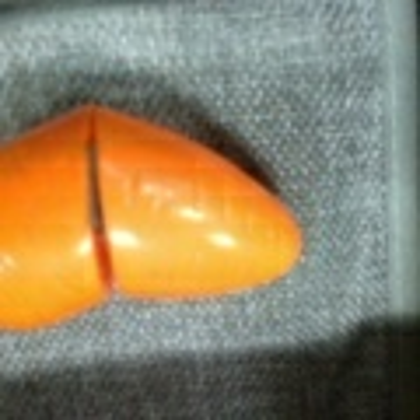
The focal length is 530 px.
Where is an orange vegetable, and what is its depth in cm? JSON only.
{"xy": [61, 180], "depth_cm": 8.6}
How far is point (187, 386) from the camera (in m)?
0.132
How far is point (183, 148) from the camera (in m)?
0.096
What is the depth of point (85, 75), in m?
0.108
